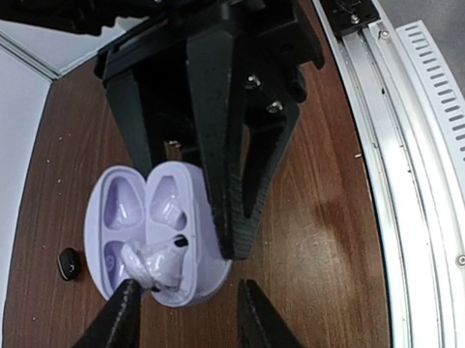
Operator: How far does the charging case @ (152, 212) sit from the gripper fingertips (centimetres)? Format: JSON
Robot: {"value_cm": 3.0}
